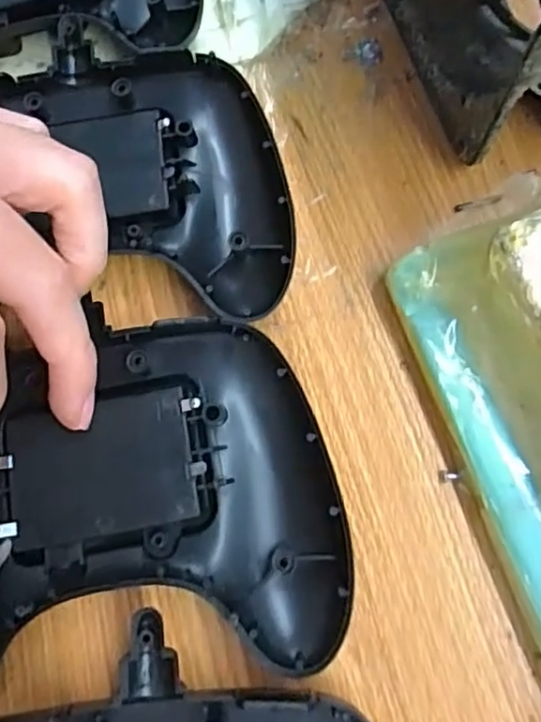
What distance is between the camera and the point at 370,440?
196 mm

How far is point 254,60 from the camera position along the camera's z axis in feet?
0.69

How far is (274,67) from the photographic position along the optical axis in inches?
8.35

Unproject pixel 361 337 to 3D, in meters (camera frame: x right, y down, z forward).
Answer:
(0.027, -0.011, 0.200)

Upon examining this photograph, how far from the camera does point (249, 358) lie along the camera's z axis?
0.629 feet

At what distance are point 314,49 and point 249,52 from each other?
0.077 feet

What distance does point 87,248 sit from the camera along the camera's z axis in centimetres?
16.1

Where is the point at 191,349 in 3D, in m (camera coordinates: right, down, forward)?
(-0.024, -0.007, 0.193)

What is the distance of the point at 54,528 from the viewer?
184mm

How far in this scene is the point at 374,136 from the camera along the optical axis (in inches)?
8.25

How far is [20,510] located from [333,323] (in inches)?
4.07

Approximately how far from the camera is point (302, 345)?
0.658 feet

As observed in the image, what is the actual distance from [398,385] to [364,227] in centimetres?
5.1

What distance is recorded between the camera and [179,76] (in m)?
0.20

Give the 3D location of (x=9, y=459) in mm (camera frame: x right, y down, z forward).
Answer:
(-73, 24, 187)
